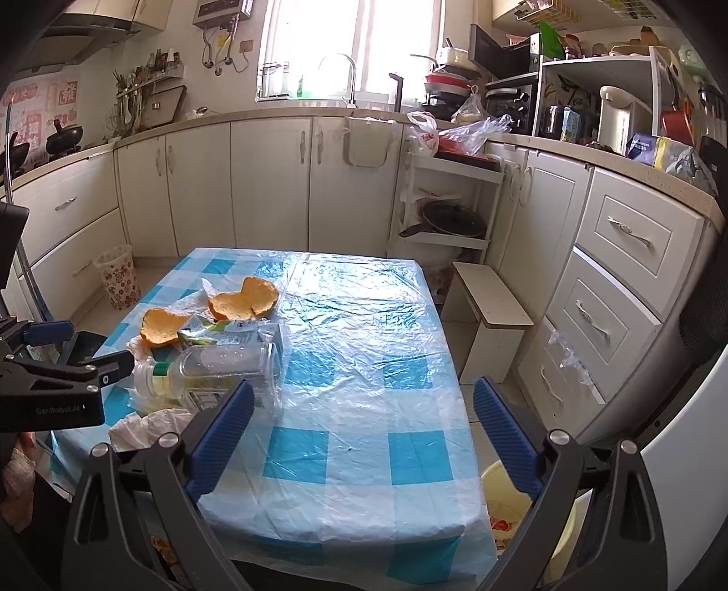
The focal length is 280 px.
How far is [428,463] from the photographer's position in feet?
0.714

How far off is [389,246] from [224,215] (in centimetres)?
78.7

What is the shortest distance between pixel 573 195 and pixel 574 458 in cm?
76.2

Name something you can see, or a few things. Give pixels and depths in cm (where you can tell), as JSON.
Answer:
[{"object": "tipped bottle", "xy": [213, 368], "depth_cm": 21.6}, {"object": "checked desk", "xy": [364, 363], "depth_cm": 32.5}, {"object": "carton", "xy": [237, 338]}]

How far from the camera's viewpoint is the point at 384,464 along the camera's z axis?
217mm

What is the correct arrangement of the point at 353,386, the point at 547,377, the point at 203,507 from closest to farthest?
1. the point at 203,507
2. the point at 353,386
3. the point at 547,377

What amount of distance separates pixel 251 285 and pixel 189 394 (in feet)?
0.729

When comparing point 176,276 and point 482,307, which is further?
point 482,307

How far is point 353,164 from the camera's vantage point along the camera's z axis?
96.9 centimetres

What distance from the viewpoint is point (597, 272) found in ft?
1.553

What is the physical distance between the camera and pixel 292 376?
29.8cm

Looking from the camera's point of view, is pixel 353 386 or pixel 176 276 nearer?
pixel 353 386

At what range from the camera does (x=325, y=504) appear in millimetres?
180

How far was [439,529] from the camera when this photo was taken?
16.1 centimetres

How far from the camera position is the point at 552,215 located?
640mm

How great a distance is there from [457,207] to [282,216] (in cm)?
75.0

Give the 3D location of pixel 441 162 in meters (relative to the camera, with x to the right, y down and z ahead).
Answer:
(0.260, -0.480, 0.834)

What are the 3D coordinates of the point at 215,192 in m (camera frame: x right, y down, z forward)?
(-0.684, -0.519, 1.083)
